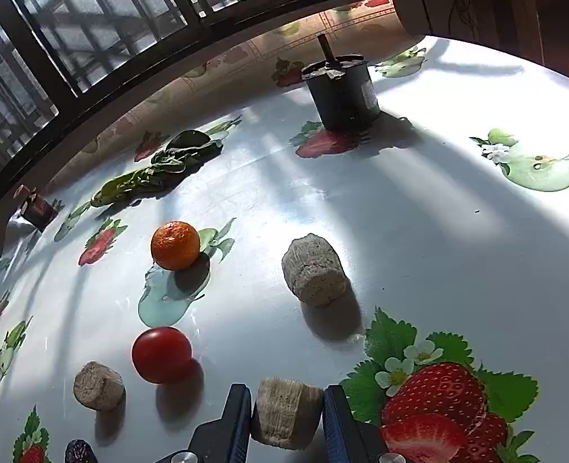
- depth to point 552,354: 3.9 inches
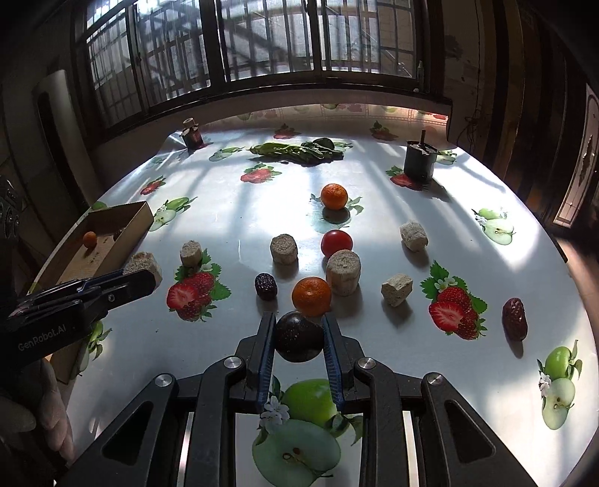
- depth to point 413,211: 11.2 inches
